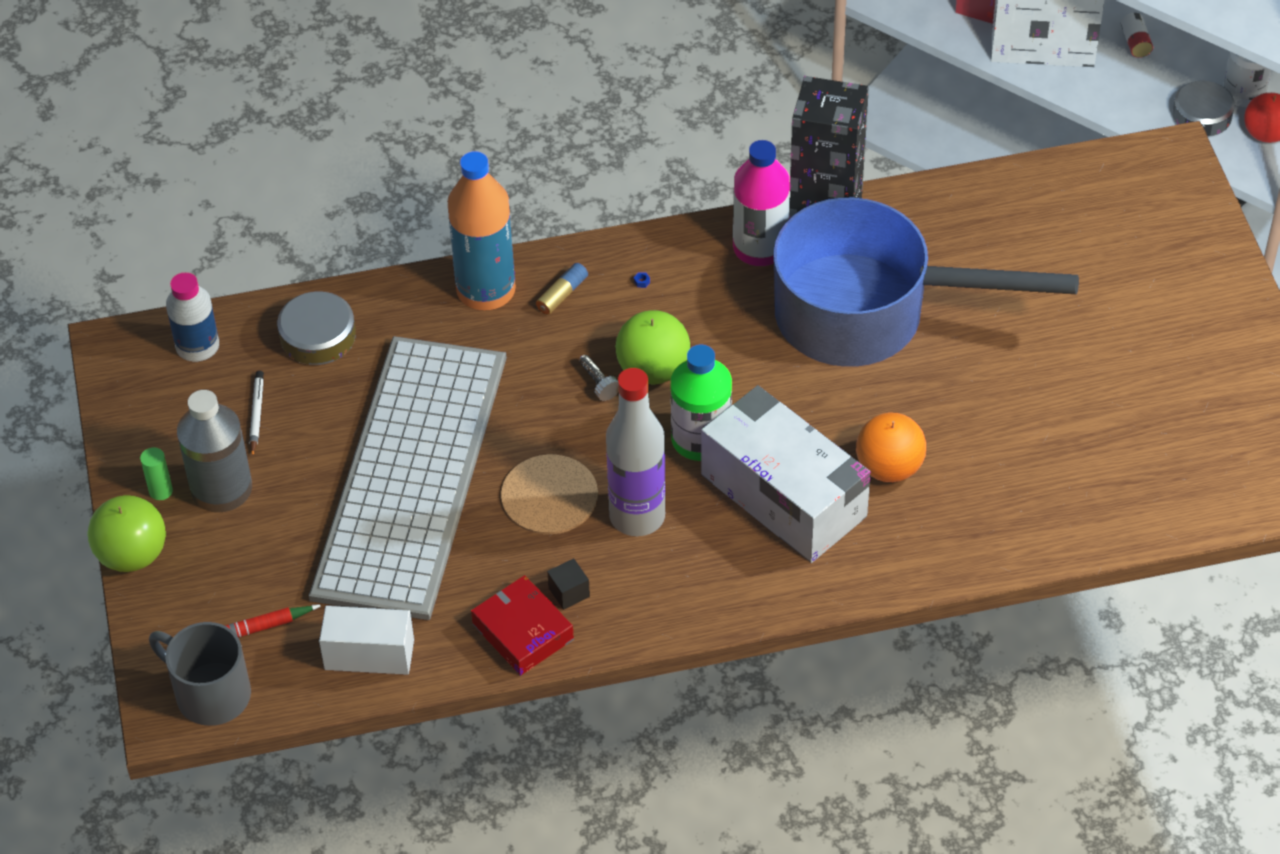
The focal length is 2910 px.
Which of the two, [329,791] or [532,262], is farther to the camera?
[329,791]

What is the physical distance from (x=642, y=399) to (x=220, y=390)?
55.1 centimetres

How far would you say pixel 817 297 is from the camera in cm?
330.2

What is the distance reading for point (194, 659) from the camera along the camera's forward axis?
299.9cm

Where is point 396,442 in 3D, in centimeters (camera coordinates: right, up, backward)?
(-26.5, -1.7, -317.0)

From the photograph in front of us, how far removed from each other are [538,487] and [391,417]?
0.19 meters

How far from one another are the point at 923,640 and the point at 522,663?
1108mm

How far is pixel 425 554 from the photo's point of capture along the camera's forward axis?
3.08 metres

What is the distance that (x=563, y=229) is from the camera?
444.0cm

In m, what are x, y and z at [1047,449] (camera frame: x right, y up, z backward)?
(0.443, -0.024, -3.170)

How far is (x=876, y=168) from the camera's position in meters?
4.50

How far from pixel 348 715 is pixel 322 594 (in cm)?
14.5

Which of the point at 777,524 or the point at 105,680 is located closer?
the point at 777,524

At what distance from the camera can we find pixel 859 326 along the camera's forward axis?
10.455ft

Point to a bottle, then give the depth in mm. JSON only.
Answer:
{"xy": [214, 454], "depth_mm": 3058}

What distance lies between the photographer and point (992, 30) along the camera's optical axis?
428.7 cm

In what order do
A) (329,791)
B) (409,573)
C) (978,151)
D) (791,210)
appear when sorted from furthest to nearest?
(978,151) → (329,791) → (791,210) → (409,573)

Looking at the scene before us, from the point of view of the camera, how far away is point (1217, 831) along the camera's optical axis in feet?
12.41
